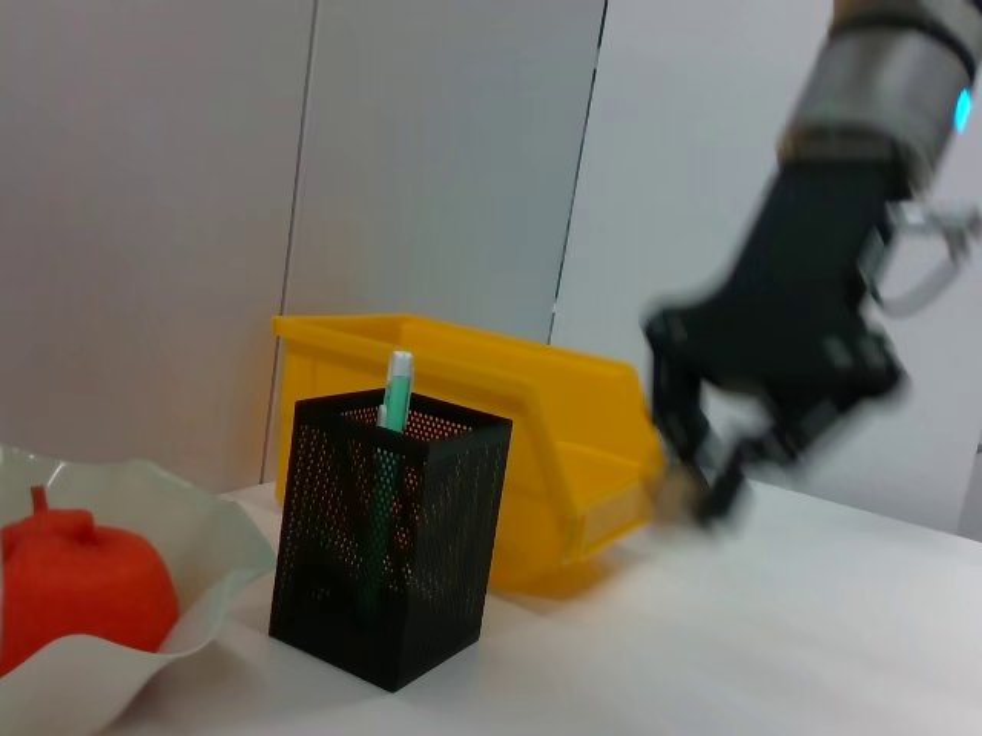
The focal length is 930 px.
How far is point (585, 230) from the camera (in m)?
0.94
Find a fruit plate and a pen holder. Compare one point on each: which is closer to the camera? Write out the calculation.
Fruit plate: pixel (69, 690), depth ≈ 29.7 cm
Pen holder: pixel (390, 512), depth ≈ 38.4 cm
Compare the depths: 29.7 < 38.4
Closer: fruit plate
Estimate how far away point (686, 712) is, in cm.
41.6
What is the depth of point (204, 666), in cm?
39.3
